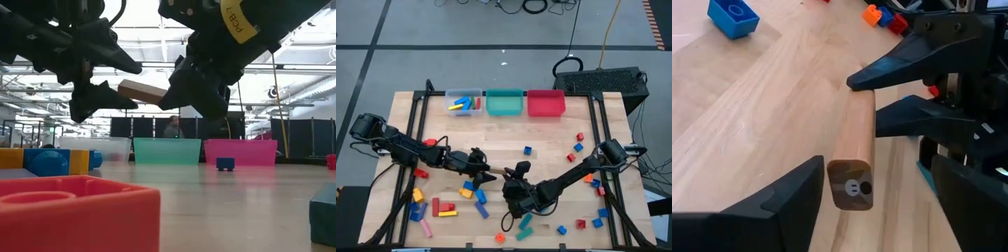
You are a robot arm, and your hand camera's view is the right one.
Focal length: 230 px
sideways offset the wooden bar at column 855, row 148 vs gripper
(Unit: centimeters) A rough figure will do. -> Left 1 cm.
